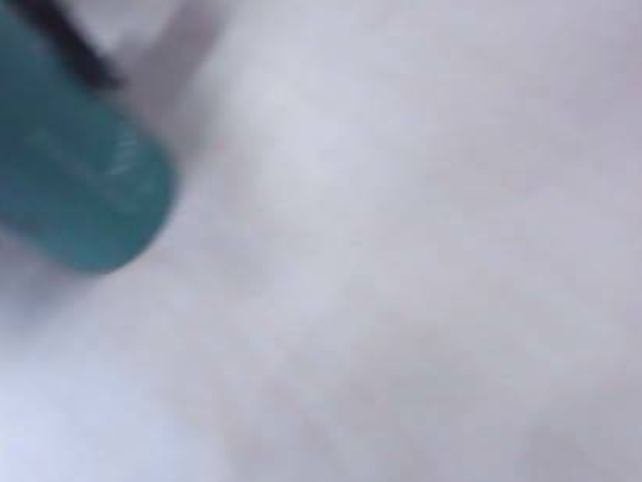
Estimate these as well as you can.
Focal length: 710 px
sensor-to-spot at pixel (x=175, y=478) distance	16.7 centimetres
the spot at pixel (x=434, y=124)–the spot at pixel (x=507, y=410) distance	7.1 centimetres
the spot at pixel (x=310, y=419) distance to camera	16.0 centimetres
